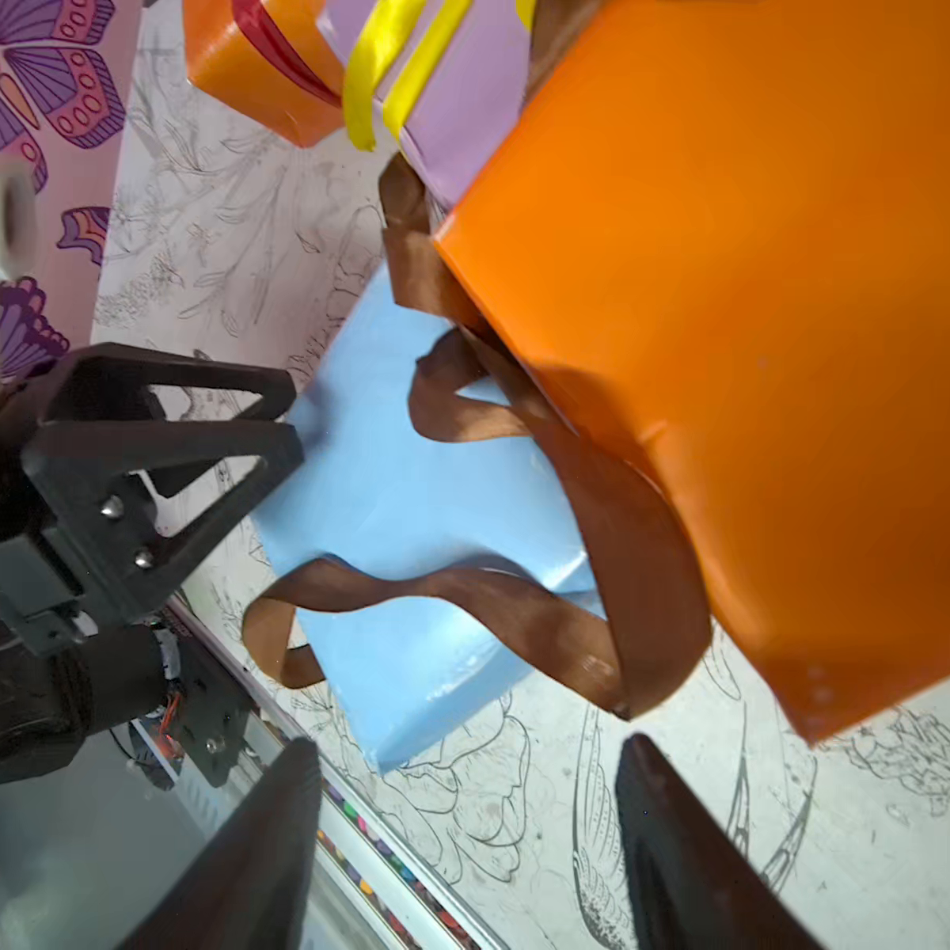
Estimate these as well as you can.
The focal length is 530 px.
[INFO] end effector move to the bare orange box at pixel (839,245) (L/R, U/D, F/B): 7 cm to the right, 8 cm up, 4 cm forward
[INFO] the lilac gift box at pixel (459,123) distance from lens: 18 cm
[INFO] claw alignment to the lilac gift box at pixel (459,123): 0 cm to the left, 10 cm up
